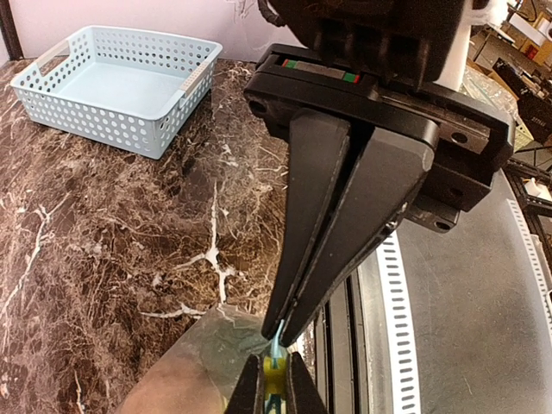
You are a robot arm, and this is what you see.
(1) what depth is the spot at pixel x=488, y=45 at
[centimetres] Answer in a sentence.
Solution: Relative to the camera, the spot at pixel x=488, y=45 sits at a depth of 295.2 cm.
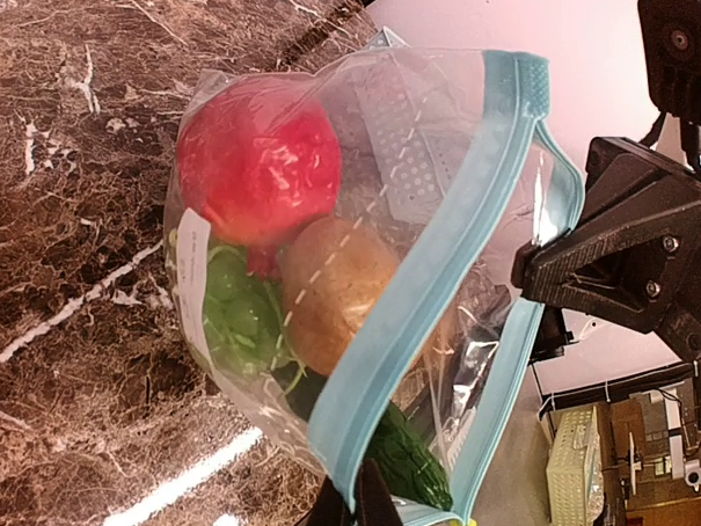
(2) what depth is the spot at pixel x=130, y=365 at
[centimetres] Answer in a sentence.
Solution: Relative to the camera, the spot at pixel x=130, y=365 sits at a depth of 21.1 cm.
